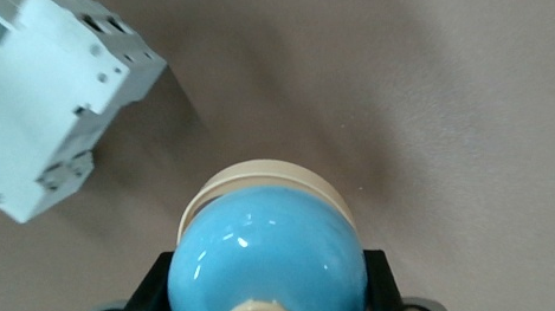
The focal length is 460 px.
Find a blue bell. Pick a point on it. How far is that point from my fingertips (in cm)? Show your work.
Where the fingertips would meet: at (271, 270), depth ≈ 16.4 cm
Blue bell: at (266, 272), depth ≈ 11.7 cm
Forward = object depth - fingertip depth = 11.7 - 16.4 = -4.7 cm
Right of the fingertips ≈ 0.2 cm
Down from the fingertips ≈ -1.6 cm
Straight-line distance = √(forward² + right² + down²) = √((-4.7)² + 0.2² + (-1.6)²) = 5.0 cm
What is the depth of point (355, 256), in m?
0.129
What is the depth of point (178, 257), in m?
0.129
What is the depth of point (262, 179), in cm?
14.4
